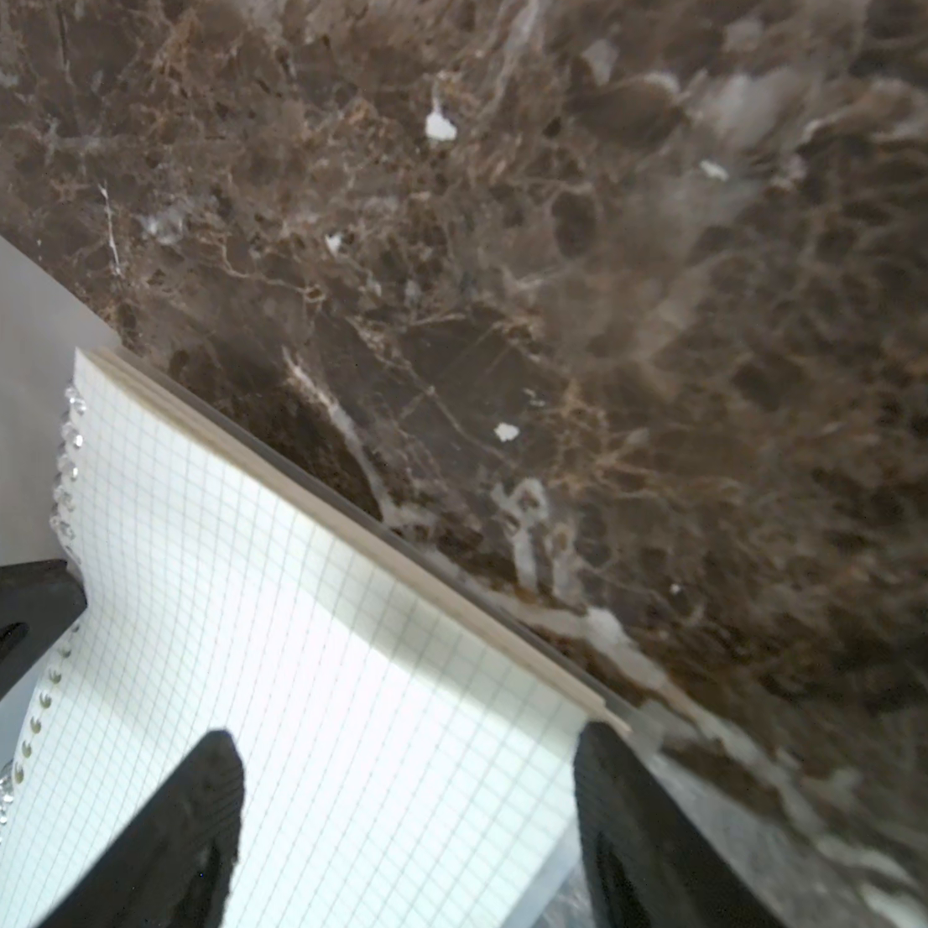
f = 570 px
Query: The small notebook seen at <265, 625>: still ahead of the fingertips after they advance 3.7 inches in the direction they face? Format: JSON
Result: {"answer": false}
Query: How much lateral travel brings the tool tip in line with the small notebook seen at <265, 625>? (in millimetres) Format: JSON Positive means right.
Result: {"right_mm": -34}
